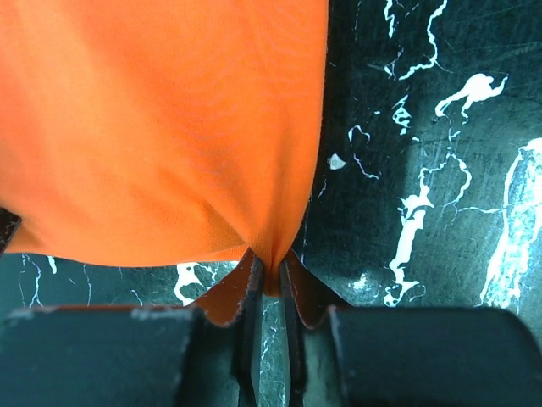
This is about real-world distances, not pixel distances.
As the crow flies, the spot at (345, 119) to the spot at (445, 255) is 6.9 centimeters.
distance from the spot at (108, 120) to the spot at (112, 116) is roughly 0.3 centimeters
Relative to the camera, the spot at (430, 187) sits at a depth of 13.0 centimeters.
